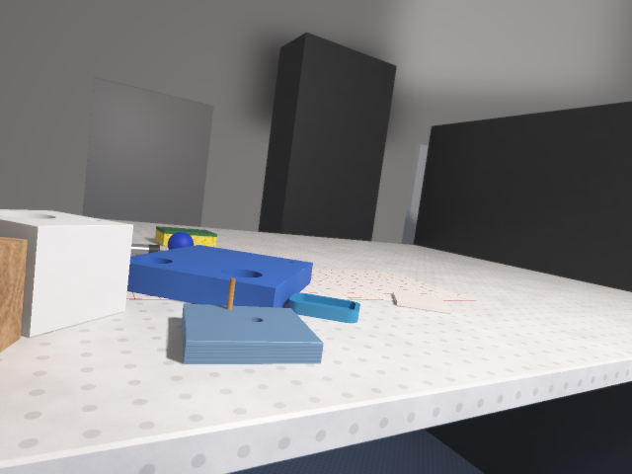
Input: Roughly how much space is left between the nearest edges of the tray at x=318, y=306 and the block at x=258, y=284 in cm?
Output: 0.6 cm
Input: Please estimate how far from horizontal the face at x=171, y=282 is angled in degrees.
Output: 90°
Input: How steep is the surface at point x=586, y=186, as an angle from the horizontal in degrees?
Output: 90°
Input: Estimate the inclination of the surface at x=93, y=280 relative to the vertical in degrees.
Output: 0°
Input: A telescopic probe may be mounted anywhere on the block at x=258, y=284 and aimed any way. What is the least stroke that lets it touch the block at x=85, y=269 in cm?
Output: 5.1 cm
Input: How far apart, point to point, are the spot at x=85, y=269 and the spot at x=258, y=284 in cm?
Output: 15.6 cm
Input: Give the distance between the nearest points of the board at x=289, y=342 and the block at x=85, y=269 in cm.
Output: 5.5 cm
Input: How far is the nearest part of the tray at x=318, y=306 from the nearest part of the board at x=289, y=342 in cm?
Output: 4.1 cm
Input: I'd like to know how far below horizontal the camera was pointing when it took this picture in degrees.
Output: 5°
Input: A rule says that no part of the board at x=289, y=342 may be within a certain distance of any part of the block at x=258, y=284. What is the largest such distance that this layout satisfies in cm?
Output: 1.9 cm
